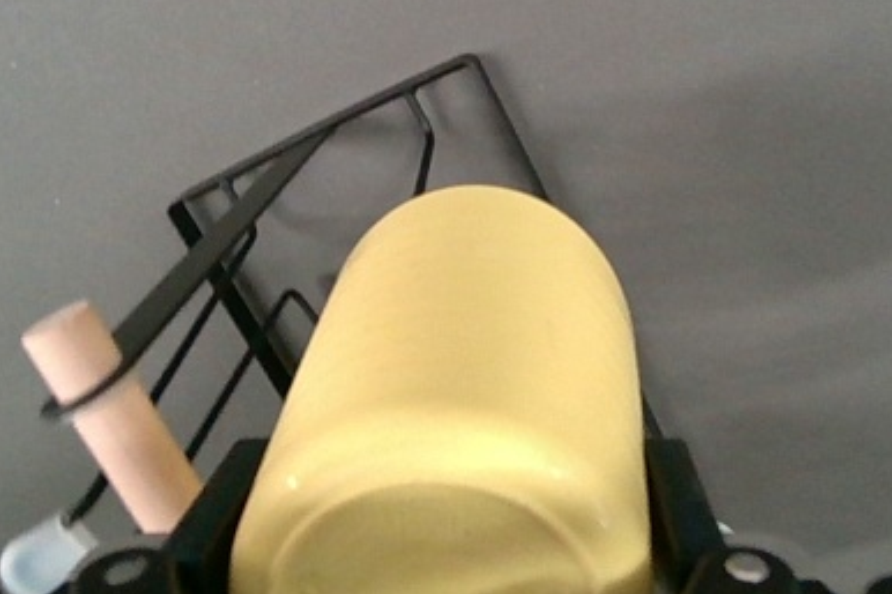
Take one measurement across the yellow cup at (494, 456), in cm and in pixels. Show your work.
Physical size: about 5.4 cm
Edges: (264, 456), (643, 456)
Size in pixels = 643 - 264 = 379 px
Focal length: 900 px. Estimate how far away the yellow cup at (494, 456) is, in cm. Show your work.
Distance = focal length * physical size / size in pixels = 900 * 5.4 / 379 = 12.8 cm
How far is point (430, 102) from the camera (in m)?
0.328
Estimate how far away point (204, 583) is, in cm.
12.1
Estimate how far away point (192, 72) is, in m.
0.329
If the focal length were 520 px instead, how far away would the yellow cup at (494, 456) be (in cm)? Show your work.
Distance = focal length * physical size / size in pixels = 520 * 5.4 / 379 = 7.4 cm
